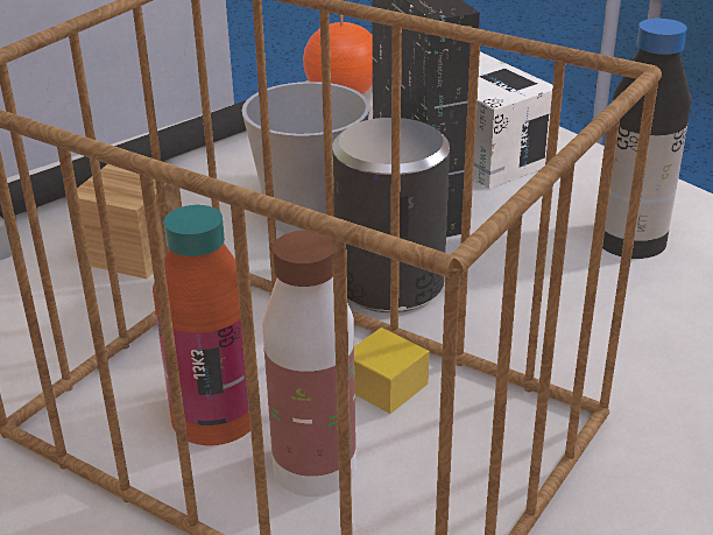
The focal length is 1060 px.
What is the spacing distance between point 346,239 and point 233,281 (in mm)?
188

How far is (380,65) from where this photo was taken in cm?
78.2

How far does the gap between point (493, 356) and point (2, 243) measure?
14.09 inches

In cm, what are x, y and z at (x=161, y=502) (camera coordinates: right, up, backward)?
(-10.1, -12.2, -54.9)

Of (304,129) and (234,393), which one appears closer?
(234,393)

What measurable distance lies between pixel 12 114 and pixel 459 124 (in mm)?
352

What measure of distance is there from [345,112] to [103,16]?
0.851ft

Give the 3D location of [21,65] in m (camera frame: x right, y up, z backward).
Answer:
(-0.375, 0.226, -1.192)

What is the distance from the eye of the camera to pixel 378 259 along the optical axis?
0.676m

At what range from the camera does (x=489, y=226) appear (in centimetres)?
37.6

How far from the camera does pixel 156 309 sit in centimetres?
56.3

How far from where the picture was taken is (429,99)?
71.4 cm

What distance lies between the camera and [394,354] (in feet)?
2.040

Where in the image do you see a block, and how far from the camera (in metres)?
(389, 370), 0.610 metres

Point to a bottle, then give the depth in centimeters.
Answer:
[205,326], 55.3 centimeters

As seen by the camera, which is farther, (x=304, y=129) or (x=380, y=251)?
(x=304, y=129)

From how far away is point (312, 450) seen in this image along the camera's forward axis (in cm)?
54.5

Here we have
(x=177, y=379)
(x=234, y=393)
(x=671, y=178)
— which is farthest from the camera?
(x=671, y=178)

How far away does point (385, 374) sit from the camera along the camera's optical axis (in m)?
0.607
